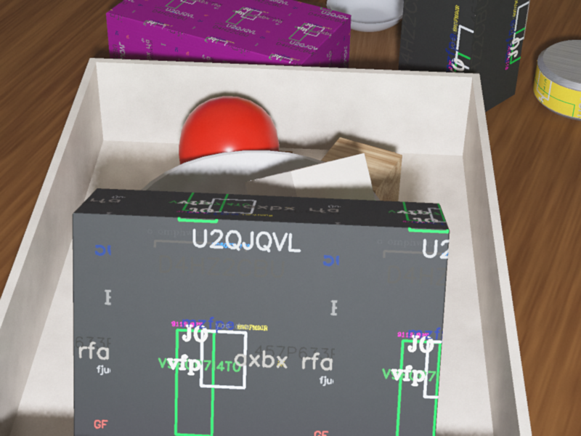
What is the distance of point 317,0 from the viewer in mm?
1168

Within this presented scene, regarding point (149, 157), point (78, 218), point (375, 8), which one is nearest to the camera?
point (78, 218)

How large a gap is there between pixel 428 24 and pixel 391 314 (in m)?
0.407

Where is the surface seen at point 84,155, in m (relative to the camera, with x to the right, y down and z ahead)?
(-0.154, -0.047, 0.891)

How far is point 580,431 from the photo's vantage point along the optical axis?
2.377 ft

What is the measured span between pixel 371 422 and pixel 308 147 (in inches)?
14.16

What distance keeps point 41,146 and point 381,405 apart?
1.434 feet

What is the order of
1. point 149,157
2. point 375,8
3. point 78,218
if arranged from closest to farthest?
point 78,218, point 149,157, point 375,8

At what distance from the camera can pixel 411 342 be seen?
627mm

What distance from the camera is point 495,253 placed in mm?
742

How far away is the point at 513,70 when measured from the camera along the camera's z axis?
1.012m

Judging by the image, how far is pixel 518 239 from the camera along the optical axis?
873 mm

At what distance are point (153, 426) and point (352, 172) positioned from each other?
0.214 meters

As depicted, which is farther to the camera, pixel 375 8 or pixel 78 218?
pixel 375 8

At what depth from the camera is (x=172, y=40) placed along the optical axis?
0.993m

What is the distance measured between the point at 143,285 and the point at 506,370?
0.697ft

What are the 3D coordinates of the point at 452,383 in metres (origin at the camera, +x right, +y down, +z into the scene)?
(0.102, 0.104, 0.751)

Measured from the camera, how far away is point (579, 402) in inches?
29.29

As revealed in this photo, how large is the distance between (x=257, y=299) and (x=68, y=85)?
47.2 cm

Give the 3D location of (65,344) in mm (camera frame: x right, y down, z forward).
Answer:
(-146, 82, 774)

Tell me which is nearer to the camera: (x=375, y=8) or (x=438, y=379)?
(x=438, y=379)

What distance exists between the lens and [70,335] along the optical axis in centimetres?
78.0
